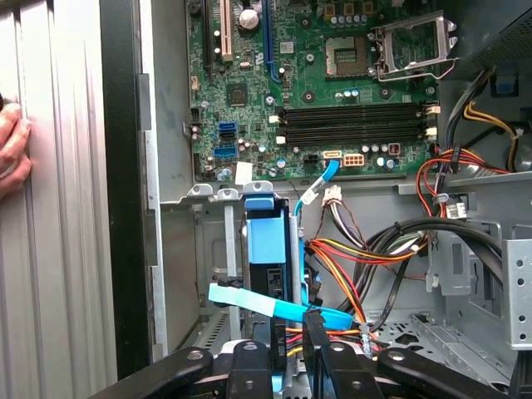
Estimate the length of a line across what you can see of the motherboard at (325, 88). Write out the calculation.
Real span ≈ 25.1 cm
Opposite edges: (190, 90), (436, 87)
Apparent span = √((436 − 190)² + (90 − 87)²) = 246 px
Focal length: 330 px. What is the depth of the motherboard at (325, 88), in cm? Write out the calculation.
Depth = focal length × real span / apparent span = 330 × 25.1 / 246 = 33.7 cm
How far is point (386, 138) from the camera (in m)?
0.325
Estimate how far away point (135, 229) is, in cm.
18.3
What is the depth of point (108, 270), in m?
0.371
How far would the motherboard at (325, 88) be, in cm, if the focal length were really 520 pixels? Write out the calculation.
Depth = focal length × real span / apparent span = 520 × 25.1 / 246 = 53.1 cm
